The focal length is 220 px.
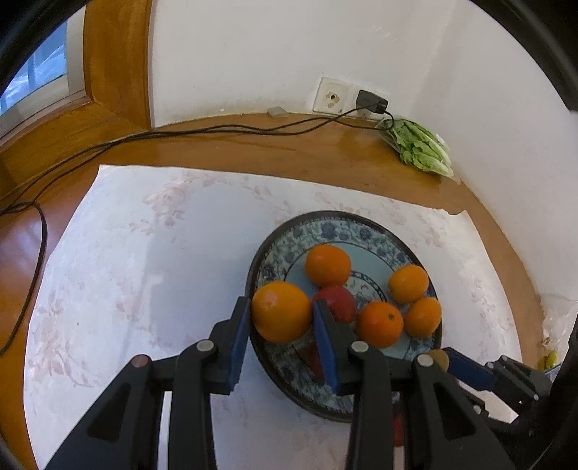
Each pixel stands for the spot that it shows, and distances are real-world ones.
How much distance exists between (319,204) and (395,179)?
194 millimetres

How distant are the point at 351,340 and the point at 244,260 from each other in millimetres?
112

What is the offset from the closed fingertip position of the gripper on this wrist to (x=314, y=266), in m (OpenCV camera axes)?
(0.024, -0.021, 0.021)

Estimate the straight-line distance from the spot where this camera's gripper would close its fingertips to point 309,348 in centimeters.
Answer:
3.9

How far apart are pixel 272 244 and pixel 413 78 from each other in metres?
0.721

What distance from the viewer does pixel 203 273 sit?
6.27 inches

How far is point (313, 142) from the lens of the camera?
0.342 m

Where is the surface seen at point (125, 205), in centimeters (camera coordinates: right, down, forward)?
(-15.4, -4.1, 17.9)

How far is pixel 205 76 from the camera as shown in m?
0.265

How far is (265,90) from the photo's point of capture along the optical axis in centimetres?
34.3

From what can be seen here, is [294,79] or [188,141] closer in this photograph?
[188,141]

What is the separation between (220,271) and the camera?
0.163 metres

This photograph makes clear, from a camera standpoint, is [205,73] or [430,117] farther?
[430,117]

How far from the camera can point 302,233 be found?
0.186m

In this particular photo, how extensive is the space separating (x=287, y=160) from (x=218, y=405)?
289 mm

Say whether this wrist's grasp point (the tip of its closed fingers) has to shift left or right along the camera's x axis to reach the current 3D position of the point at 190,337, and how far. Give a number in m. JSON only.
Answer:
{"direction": "left", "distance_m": 0.059}

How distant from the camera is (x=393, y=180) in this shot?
0.333 meters

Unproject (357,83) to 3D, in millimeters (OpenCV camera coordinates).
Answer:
(185, -391, 401)

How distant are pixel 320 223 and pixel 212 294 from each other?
109 mm

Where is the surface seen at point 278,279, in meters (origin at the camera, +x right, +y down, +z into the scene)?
(-0.001, 0.023, 0.161)

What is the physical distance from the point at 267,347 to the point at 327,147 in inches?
12.83

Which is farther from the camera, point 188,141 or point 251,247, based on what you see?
point 188,141

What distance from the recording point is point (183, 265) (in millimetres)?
158

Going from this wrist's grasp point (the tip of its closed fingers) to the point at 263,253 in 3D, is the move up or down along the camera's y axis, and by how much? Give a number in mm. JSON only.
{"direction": "up", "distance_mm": 30}

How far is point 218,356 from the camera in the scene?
0.248 ft

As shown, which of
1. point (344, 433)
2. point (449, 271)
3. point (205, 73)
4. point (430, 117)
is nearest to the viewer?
point (344, 433)

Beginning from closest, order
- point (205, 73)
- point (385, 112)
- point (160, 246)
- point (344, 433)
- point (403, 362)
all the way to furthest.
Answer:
point (403, 362) → point (344, 433) → point (160, 246) → point (205, 73) → point (385, 112)
